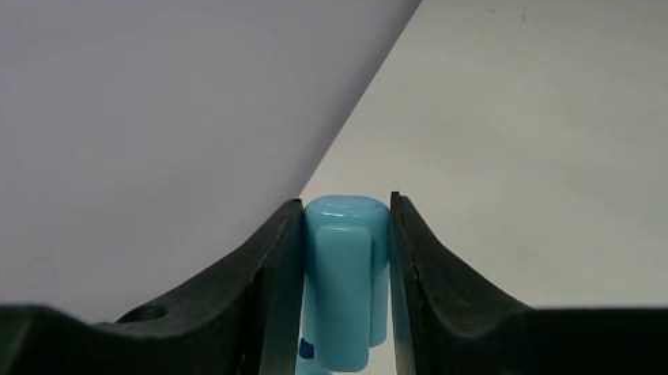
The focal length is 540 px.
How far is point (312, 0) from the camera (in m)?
0.667
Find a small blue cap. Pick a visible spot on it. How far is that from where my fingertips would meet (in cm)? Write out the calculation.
Where the fingertips would meet: at (348, 210), depth ≈ 14.9 cm
Small blue cap: at (344, 226), depth ≈ 13.3 cm
Forward = object depth − fingertip depth = 13.3 − 14.9 = -1.6 cm
Right of the fingertips ≈ 0.0 cm
Down from the fingertips ≈ 0.2 cm
Total distance = √(forward² + right² + down²) = √((-1.6)² + 0.0² + 0.2²) = 1.6 cm
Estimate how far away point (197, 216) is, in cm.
66.5
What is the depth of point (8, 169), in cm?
53.8
